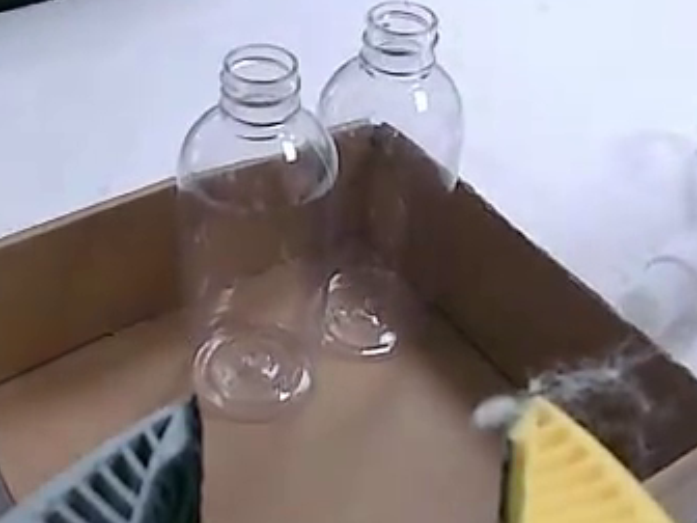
**Question:** I want to know how far the spot at 19,264 is from the camera. Answer in a sentence.
**Answer:** The estimated depth of the spot at 19,264 from the camera is 11 in.

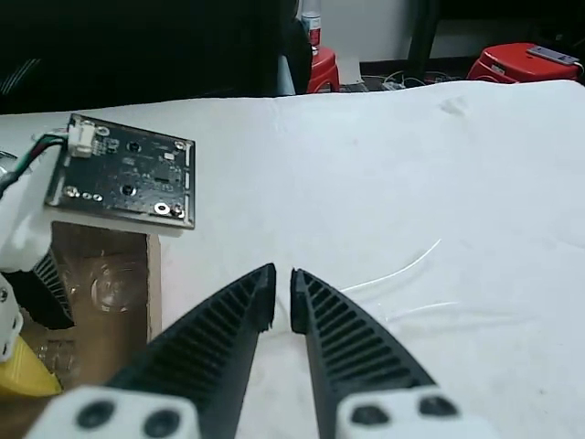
**Question:** I want to know how far the spot at 449,57 is from the camera. Answer in a sentence.
**Answer:** The estimated depth of the spot at 449,57 from the camera is 82 in.

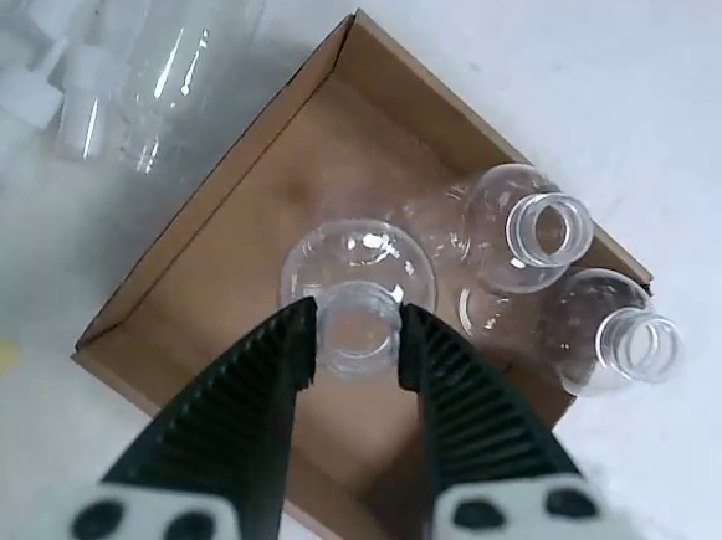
**Question:** I want to know how far the spot at 324,31 is from the camera. Answer in a sentence.
**Answer:** The estimated depth of the spot at 324,31 from the camera is 10 in.

